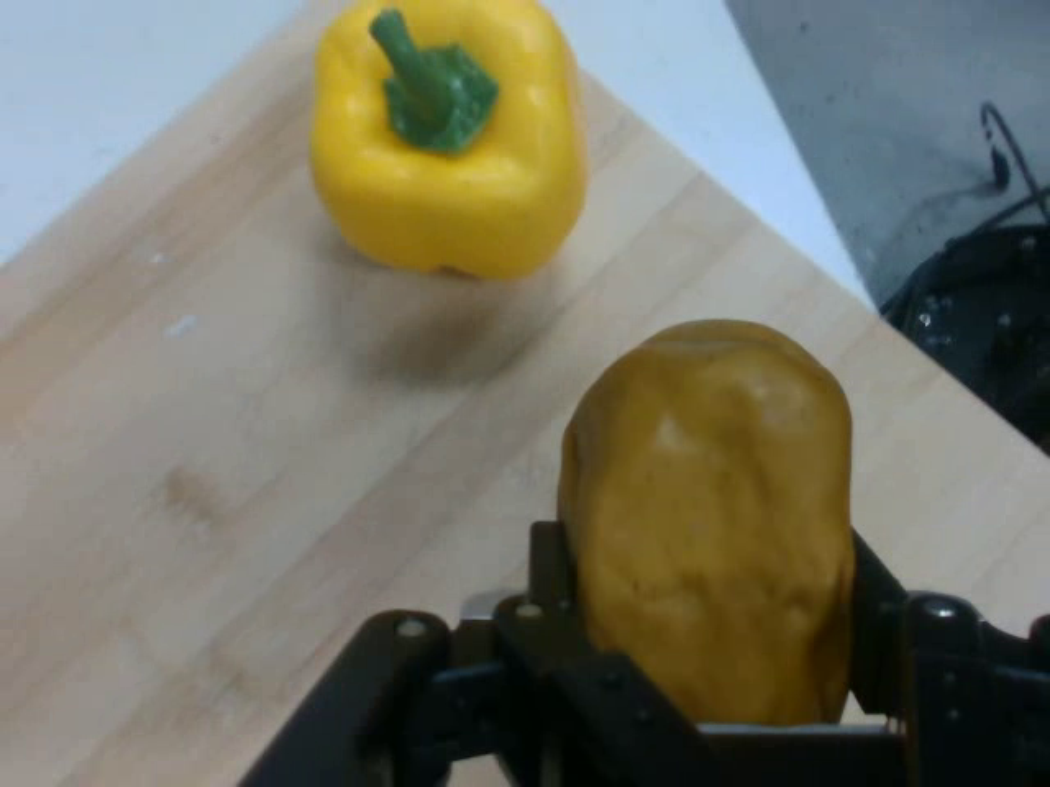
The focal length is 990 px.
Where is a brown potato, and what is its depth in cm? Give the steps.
Pixel: (707, 517)
Endpoints: (563, 522), (849, 522)
Span in the image = 849 − 563 = 286 px
True span ≈ 4.6 cm
Distance from the camera = focal length × true span / span in the image = 990 × 4.6 / 286 = 15.9 cm
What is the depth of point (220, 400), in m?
0.31
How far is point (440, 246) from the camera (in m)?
0.27
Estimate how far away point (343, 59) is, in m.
0.25
